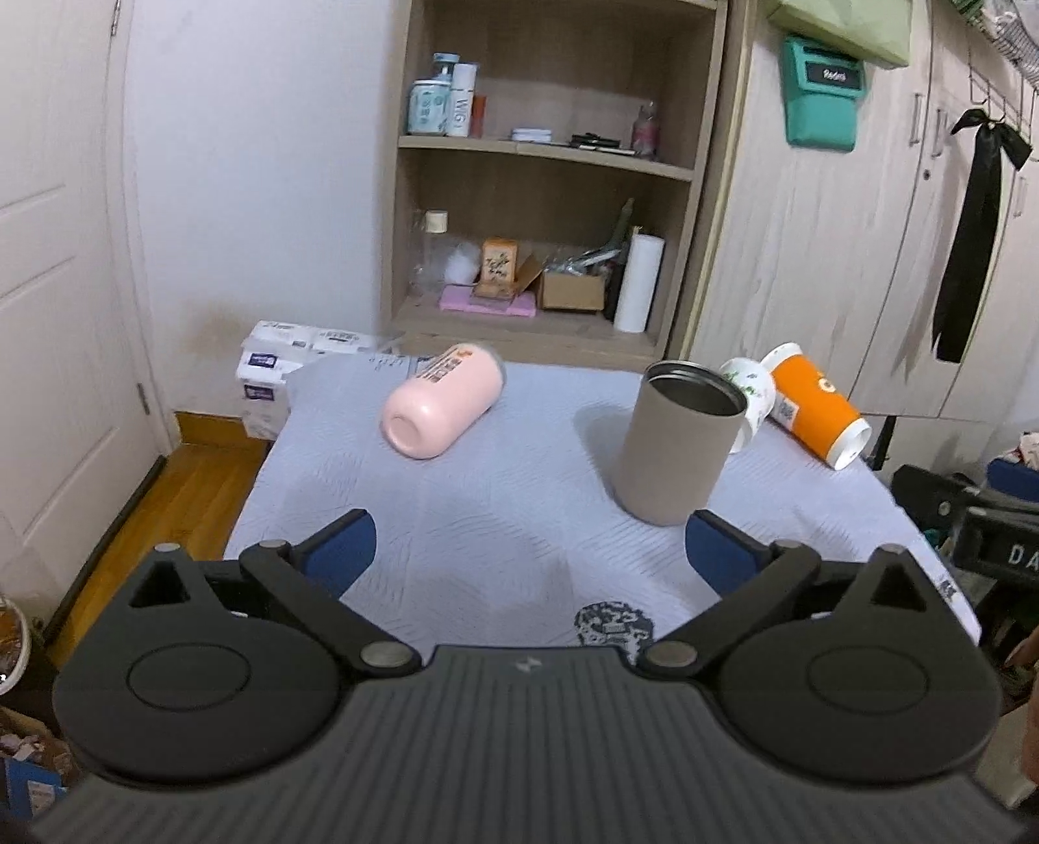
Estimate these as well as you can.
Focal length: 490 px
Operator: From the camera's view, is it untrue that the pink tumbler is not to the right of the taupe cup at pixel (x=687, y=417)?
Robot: No.
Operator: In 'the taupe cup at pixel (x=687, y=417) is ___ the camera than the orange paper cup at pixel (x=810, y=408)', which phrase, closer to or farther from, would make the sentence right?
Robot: Closer to.
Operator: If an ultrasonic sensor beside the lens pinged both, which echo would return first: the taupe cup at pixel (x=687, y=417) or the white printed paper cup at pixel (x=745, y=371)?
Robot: The taupe cup.
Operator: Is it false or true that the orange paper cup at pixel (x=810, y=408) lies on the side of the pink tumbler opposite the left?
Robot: True.
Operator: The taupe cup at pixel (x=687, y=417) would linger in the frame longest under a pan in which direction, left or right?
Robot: Right.
